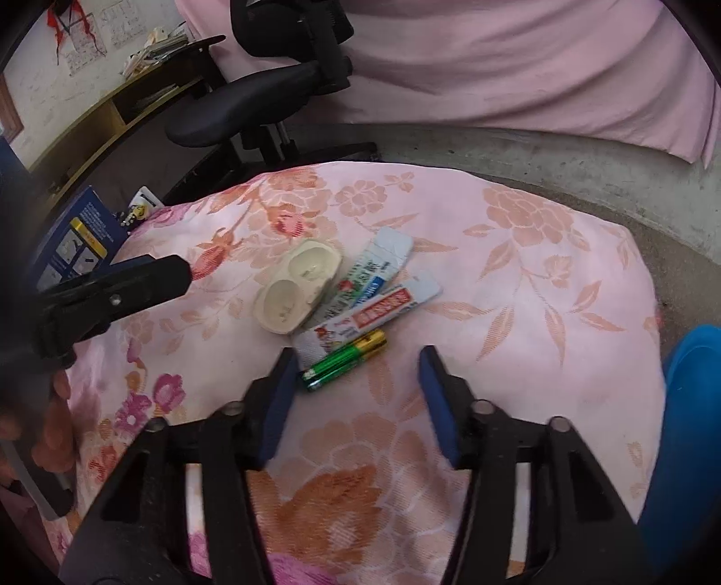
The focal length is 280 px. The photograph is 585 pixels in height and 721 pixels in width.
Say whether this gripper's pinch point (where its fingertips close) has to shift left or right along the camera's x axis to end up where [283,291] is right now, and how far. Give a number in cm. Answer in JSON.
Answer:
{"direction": "left", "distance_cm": 3.9}

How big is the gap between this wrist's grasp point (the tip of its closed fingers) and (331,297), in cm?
3.6

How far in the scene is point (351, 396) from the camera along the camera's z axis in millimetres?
110

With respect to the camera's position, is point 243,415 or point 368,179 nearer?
point 243,415

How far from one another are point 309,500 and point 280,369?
2.11 inches

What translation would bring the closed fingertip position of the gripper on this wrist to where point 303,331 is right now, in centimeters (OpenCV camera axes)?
(-2.6, -1.4, 0.3)

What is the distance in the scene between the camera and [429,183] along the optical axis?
0.570 feet

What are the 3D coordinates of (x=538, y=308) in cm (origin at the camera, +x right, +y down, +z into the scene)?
(8.9, 1.1, 11.4)

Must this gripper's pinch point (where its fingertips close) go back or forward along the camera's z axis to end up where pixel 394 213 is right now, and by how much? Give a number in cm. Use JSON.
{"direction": "forward", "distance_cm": 3.6}

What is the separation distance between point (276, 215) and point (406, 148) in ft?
3.08

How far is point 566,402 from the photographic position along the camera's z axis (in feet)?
0.28

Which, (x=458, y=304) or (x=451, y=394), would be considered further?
(x=458, y=304)

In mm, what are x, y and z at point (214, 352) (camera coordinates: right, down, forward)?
(-72, 34, 124)

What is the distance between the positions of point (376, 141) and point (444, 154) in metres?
0.27

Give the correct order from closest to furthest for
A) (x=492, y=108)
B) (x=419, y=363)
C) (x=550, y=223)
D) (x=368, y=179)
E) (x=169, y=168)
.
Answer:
(x=419, y=363)
(x=550, y=223)
(x=368, y=179)
(x=492, y=108)
(x=169, y=168)

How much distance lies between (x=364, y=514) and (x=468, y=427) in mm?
51

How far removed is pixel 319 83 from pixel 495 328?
605 millimetres

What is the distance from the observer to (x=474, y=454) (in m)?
0.06

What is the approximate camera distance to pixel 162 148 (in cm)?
89.6

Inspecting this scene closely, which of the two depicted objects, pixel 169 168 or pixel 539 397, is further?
pixel 169 168

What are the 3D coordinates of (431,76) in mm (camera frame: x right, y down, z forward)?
(224, -613, 616)

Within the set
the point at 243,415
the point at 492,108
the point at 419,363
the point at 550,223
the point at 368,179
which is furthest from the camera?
the point at 492,108

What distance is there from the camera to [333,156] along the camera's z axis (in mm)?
922

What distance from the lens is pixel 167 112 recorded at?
83.0cm

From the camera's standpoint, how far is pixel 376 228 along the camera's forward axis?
0.16 metres

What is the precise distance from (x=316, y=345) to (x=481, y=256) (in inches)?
3.80

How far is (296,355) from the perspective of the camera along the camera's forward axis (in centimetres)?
11.4
